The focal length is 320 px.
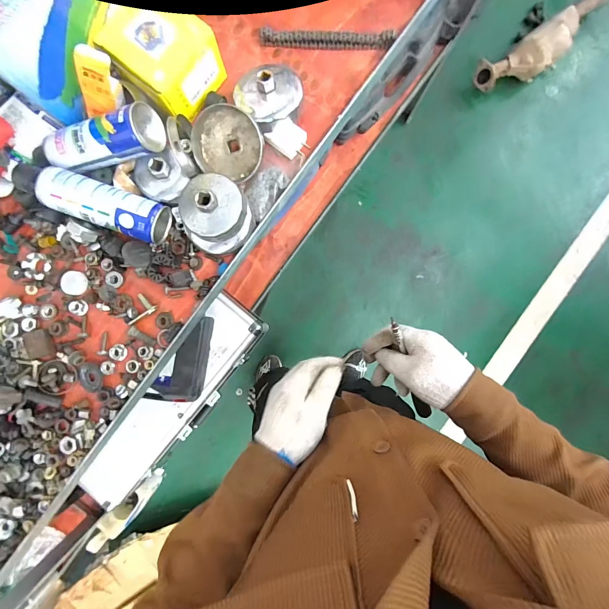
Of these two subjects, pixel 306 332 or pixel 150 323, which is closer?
pixel 150 323

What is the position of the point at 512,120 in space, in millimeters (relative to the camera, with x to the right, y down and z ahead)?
(949, -837, 1469)

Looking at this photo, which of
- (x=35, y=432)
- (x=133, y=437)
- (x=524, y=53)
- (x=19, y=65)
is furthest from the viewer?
(x=524, y=53)

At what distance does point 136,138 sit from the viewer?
0.36 meters

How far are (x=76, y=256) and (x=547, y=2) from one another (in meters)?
2.01

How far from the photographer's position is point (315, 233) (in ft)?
4.65

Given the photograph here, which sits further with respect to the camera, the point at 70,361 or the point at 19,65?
the point at 70,361

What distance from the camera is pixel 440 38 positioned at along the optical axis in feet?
3.19

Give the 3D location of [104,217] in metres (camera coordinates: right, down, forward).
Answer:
(-0.246, -0.107, 0.397)

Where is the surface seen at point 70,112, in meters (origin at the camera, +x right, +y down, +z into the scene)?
(-0.300, -0.246, 0.413)

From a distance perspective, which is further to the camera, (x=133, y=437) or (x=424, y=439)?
(x=133, y=437)

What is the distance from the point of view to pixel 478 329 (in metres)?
1.41

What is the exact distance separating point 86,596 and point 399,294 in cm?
170.5

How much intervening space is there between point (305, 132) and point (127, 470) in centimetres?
88.3

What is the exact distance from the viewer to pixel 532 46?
129.7 centimetres

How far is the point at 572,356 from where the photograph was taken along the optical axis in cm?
141.3

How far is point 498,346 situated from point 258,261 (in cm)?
112.8

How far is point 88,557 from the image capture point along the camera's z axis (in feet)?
3.92

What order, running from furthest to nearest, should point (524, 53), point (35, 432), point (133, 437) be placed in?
1. point (524, 53)
2. point (133, 437)
3. point (35, 432)

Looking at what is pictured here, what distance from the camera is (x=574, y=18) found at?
50.54 inches

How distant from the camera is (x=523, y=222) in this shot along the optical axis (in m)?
1.41

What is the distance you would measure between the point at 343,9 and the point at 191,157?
0.32m

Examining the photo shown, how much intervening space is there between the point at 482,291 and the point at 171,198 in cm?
138.8
